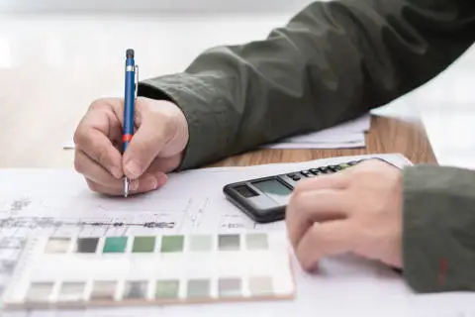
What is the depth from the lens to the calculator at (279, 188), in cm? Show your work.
Opposite edges: (223, 187), (368, 159)
Real size parallel to the image plane ≈ 13.8 cm
Size in the image = √((368 - 223)² + (187 - 159)²) = 148 px
Focal length ≈ 1530 px
Distance = focal length · real size / size in the image = 1530 · 13.8 / 148 = 142.7 cm
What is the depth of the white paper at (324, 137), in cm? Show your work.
Opposite edges: (265, 147), (370, 116)
Real size parallel to the image plane ≈ 11.8 cm
Size in the image = √((370 - 265)² + (147 - 116)²) = 109 px
Distance = focal length · real size / size in the image = 1530 · 11.8 / 109 = 165.6 cm
